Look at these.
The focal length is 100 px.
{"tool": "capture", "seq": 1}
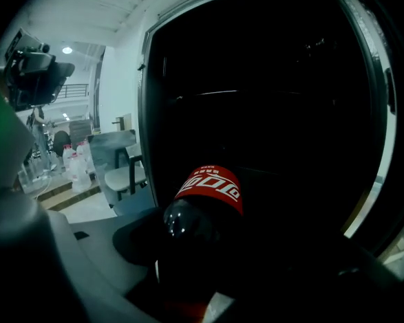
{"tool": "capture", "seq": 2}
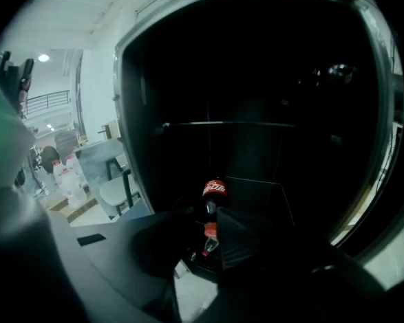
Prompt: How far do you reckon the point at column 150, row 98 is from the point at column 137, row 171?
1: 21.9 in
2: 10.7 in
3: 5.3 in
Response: 3

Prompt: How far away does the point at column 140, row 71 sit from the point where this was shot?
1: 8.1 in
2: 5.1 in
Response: 2

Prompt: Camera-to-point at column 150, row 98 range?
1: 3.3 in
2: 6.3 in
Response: 2

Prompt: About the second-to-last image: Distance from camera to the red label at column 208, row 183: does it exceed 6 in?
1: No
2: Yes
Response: 1

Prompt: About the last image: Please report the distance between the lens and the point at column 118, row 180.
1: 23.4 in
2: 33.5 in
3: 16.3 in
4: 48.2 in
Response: 2

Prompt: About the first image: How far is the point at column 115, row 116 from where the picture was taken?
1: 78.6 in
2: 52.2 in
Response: 2

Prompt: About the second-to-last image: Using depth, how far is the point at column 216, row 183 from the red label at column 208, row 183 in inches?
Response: 0.3 in

